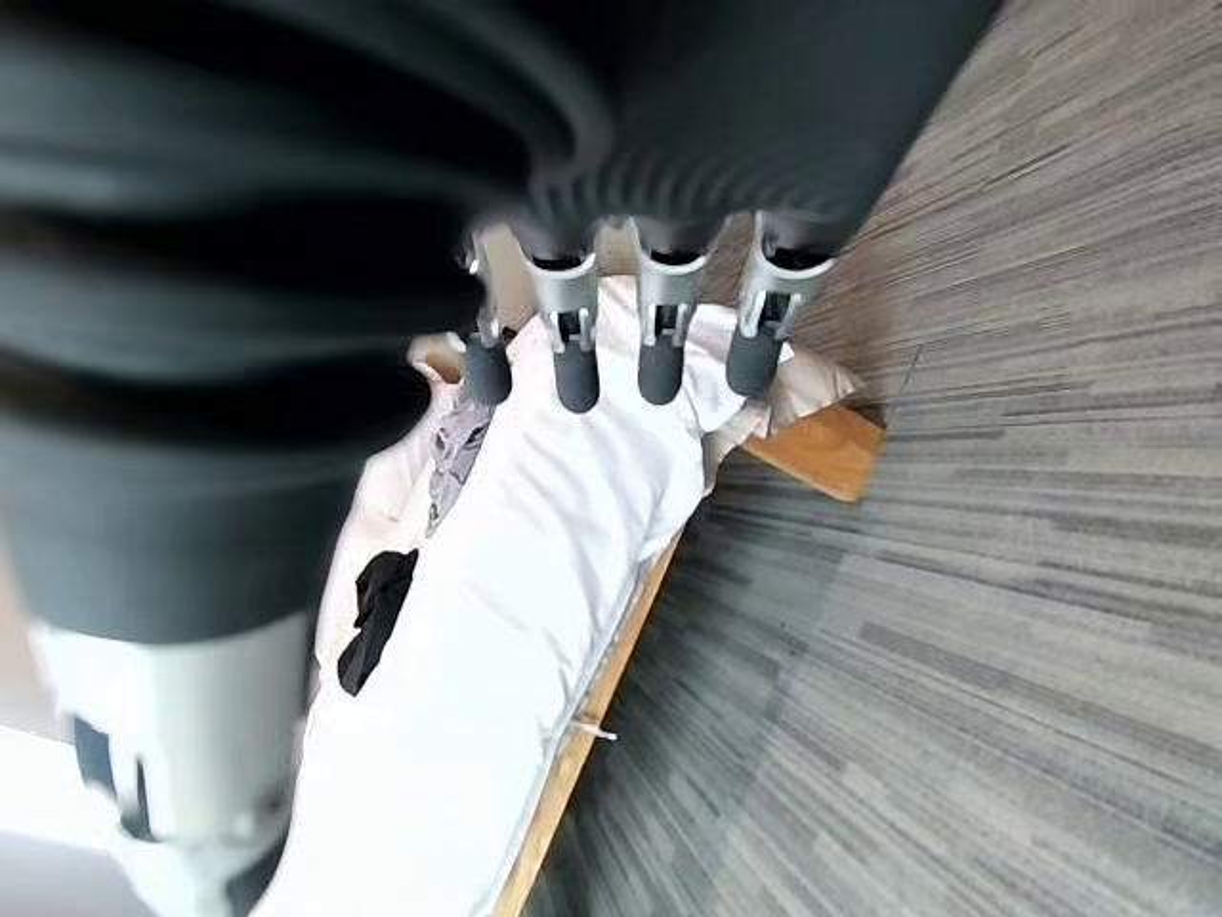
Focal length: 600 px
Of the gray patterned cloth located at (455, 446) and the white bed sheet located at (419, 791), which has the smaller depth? white bed sheet
